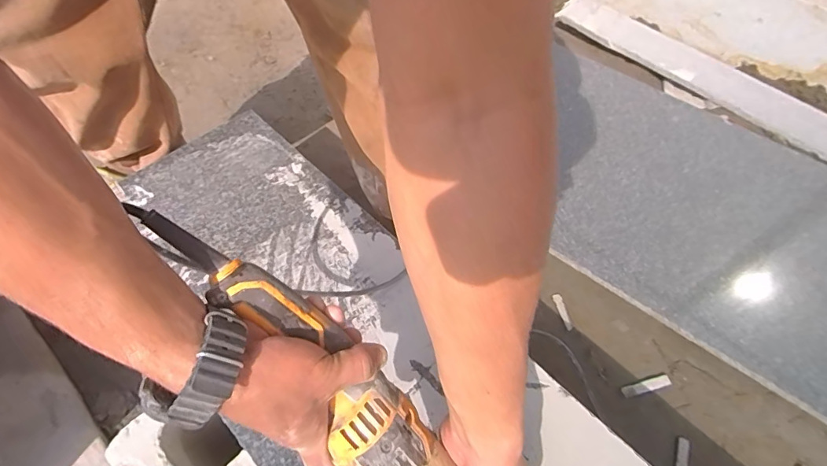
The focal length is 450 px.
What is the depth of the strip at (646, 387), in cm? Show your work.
Edge pixels: (621, 393), (670, 378)
True span ≈ 7.6 cm
Span in pixels = √((670 - 621)² + (393 - 378)²) = 51 px
Distance from the camera = focal length × true span / span in pixels = 450 × 7.6 / 51 = 67.1 cm
